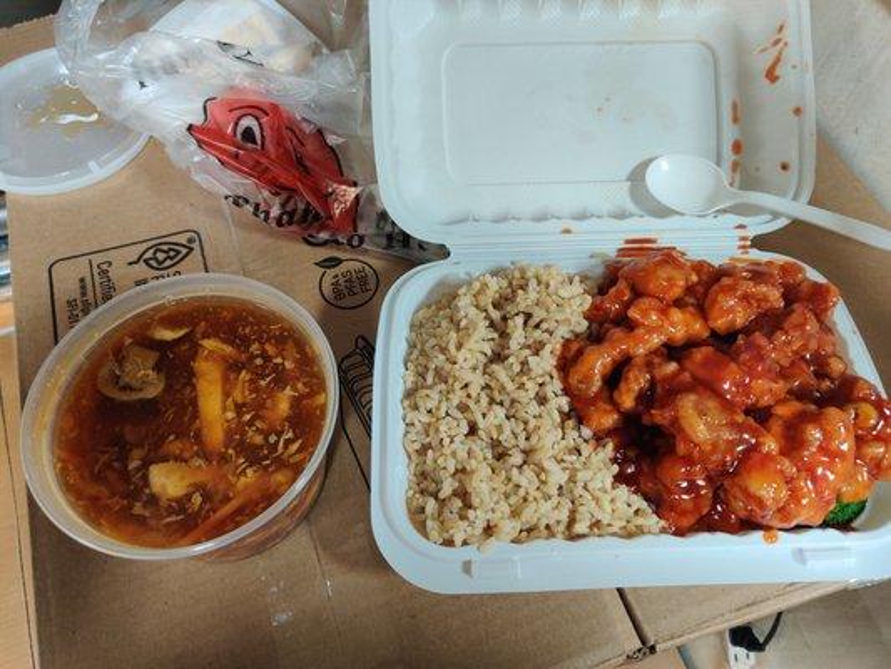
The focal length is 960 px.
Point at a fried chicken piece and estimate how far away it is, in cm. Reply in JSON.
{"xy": [706, 423], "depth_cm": 34.2}
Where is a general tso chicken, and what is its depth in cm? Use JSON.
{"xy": [728, 392], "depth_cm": 35.3}
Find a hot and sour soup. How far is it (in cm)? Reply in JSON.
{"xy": [189, 422], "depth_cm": 37.3}
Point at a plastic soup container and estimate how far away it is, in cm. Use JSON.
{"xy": [96, 338], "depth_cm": 38.4}
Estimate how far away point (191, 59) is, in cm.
42.9
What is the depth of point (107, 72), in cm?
42.6
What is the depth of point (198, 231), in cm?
46.9
